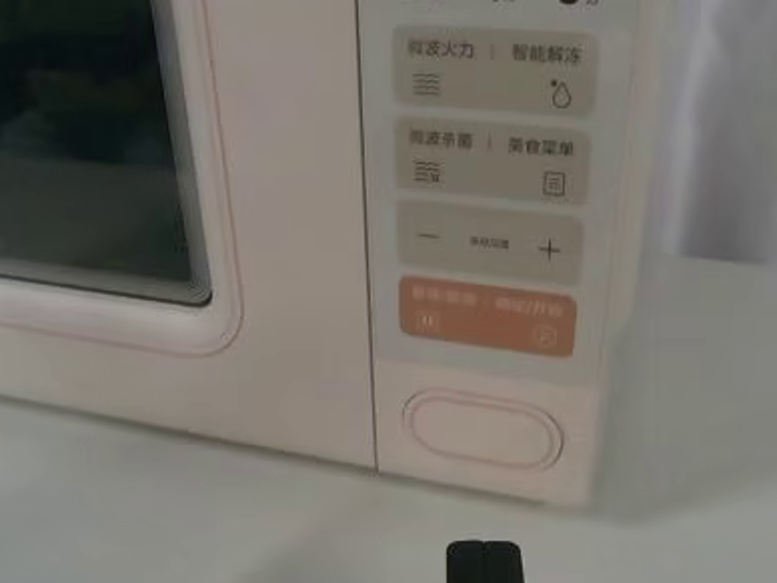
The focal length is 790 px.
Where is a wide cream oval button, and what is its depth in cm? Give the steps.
Pixel: (487, 429)
Endpoints: (403, 416), (560, 443)
Apparent size = √((560 - 403)² + (443 - 416)²) = 159 px
Real size ≈ 5.7 cm
Depth = focal length × real size / apparent size = 790 × 5.7 / 159 = 28.3 cm
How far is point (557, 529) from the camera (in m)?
0.296
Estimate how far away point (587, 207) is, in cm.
23.3
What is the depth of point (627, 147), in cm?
22.4
